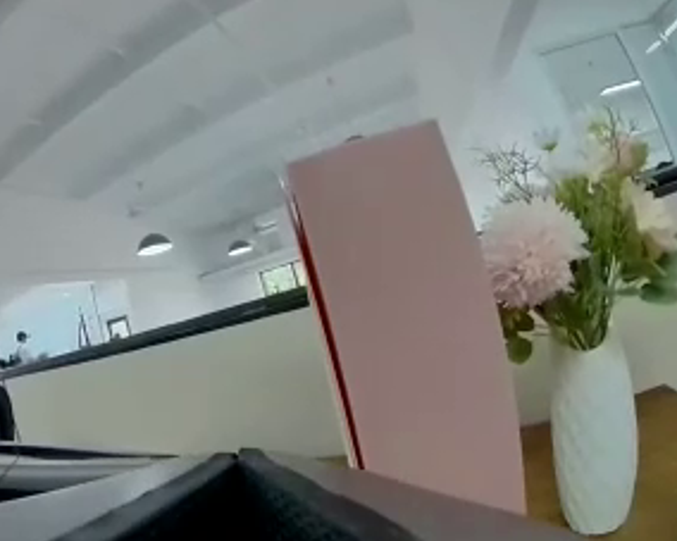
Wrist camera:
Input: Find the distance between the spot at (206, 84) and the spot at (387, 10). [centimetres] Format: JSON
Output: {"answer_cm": 203.7}
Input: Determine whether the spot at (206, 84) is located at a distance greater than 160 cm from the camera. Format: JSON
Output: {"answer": true}
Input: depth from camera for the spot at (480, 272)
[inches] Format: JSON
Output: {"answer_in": 5.0}
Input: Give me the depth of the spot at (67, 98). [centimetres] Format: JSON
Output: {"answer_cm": 272.3}
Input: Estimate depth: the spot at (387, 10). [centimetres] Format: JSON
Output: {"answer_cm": 330.3}
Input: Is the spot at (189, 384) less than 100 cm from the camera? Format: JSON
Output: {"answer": true}
